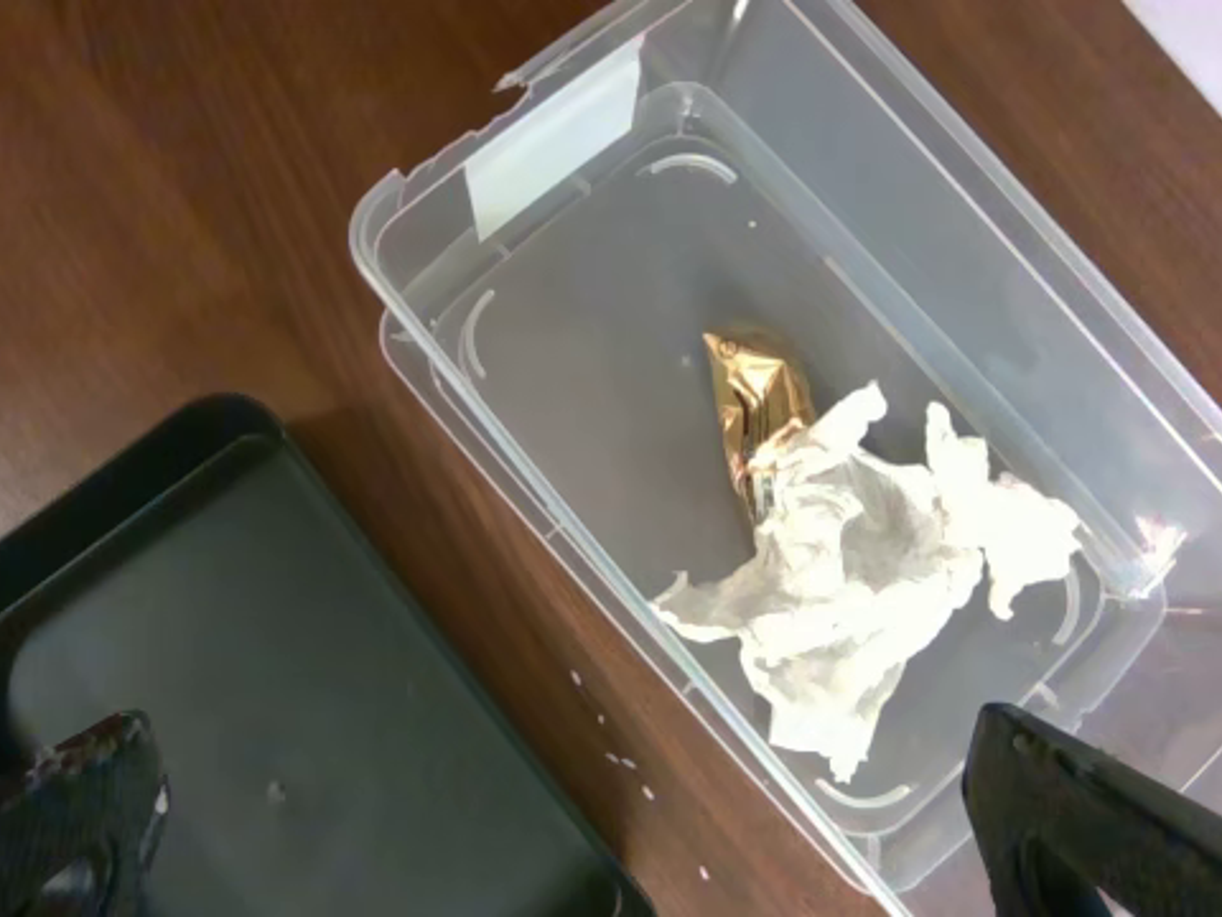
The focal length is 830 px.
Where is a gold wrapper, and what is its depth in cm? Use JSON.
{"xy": [759, 383], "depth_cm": 33.3}
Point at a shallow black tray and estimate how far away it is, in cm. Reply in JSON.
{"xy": [194, 599], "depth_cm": 33.6}
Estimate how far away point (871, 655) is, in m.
0.307
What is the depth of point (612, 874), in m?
0.330
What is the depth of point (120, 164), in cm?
36.1
